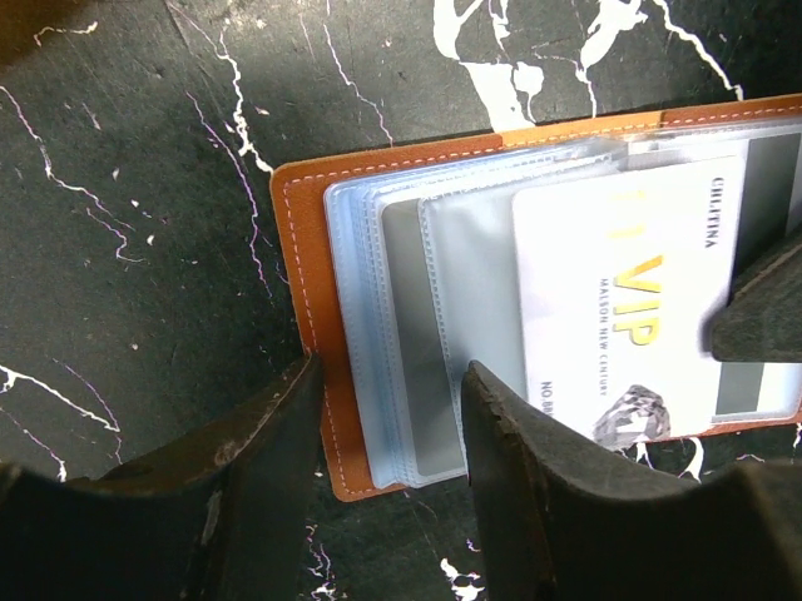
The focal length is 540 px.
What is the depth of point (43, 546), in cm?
3.8
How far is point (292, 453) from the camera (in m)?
0.106
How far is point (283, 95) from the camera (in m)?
0.125
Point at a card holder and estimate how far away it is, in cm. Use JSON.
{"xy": [301, 182], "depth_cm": 13.2}
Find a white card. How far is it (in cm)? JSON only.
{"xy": [625, 234], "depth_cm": 13.7}
